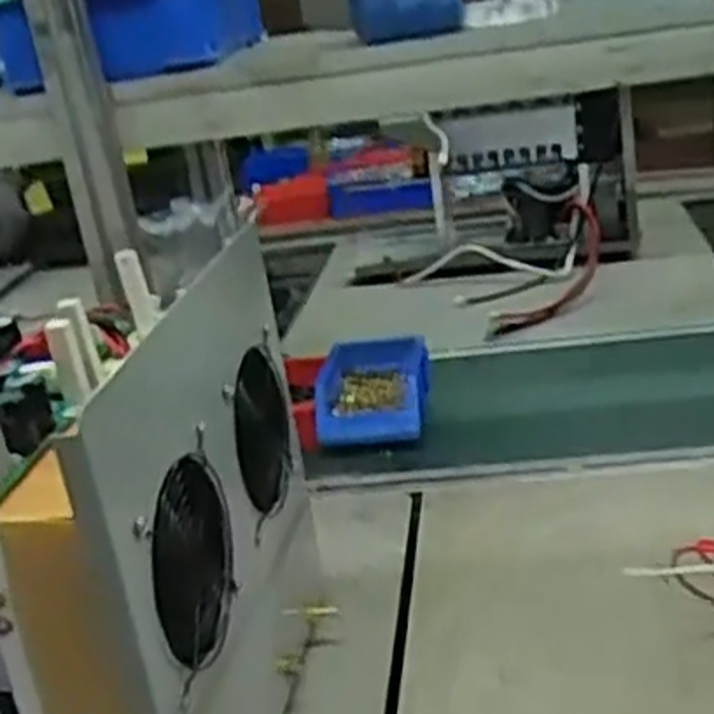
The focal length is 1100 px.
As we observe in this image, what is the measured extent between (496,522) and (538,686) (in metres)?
0.22

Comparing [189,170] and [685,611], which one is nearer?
[685,611]

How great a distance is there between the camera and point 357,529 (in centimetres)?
96.5

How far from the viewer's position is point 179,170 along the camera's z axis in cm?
123.0

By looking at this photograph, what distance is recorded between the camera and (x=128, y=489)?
0.78 metres

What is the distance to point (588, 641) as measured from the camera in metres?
0.77

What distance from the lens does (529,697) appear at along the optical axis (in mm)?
726

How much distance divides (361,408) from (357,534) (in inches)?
7.64

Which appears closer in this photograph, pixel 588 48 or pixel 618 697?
pixel 618 697

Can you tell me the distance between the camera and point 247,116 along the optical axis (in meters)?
0.97

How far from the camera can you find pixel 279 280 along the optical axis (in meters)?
2.04

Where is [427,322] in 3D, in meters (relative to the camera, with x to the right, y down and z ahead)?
(0.103, -0.050, 1.591)

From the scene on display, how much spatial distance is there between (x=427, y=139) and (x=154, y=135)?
0.68 metres

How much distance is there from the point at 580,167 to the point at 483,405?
0.63 m

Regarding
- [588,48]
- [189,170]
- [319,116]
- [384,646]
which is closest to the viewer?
[384,646]

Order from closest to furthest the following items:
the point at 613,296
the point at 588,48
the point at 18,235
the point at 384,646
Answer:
the point at 384,646 → the point at 588,48 → the point at 613,296 → the point at 18,235

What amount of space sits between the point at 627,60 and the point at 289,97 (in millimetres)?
289

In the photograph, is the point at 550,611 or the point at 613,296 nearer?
the point at 550,611

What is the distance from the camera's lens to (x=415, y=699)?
0.74 metres

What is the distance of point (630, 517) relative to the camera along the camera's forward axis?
92.0cm

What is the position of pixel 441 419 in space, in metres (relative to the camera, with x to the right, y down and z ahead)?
(0.088, 0.065, 1.137)

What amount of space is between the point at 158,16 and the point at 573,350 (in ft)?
2.04

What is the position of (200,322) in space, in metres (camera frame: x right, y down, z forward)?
(-0.109, -0.024, 0.766)
